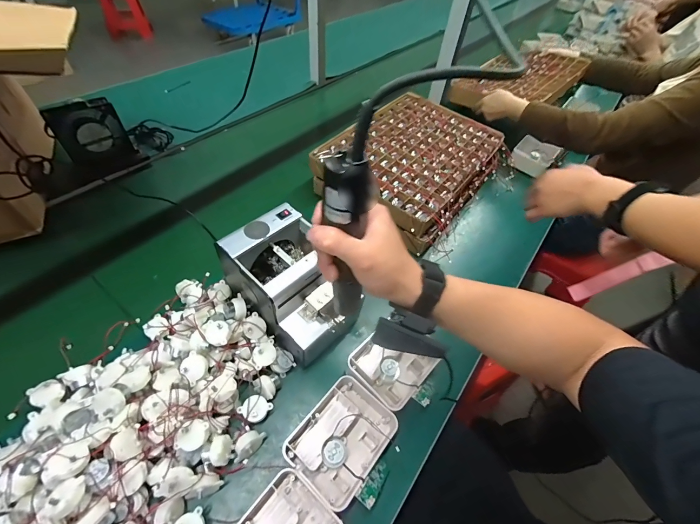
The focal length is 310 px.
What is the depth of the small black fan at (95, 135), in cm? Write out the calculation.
Opposite edges: (72, 101), (105, 164)
True size ≈ 15.3 cm
Apparent size = √((105 - 72)² + (164 - 101)²) = 71 px
Distance from the camera = focal length · true size / apparent size = 310 · 15.3 / 71 = 66.8 cm
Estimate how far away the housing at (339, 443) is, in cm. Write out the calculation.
Opposite edges: (379, 400), (309, 481)
True size ≈ 14.0 cm
Apparent size = √((379 - 309)² + (481 - 400)²) = 107 px
Distance from the camera = focal length · true size / apparent size = 310 · 14.0 / 107 = 40.6 cm
